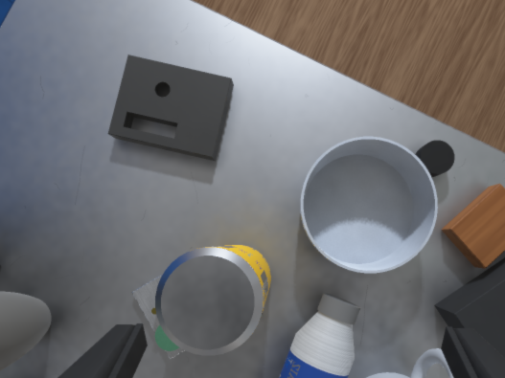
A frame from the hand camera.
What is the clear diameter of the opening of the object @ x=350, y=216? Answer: approximately 3.8 inches
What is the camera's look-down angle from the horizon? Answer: approximately 81°
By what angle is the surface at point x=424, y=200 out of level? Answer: approximately 87°
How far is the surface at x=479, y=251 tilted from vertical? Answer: approximately 89°
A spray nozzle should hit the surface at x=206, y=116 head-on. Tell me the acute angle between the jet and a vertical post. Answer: approximately 0°
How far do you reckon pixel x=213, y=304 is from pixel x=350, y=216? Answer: approximately 6.6 inches
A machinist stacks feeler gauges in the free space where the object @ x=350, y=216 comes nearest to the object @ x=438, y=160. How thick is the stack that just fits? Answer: approximately 0.4 inches
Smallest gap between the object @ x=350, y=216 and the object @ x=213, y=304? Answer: approximately 1.5 inches
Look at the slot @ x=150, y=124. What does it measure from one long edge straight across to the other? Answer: approximately 0.5 inches
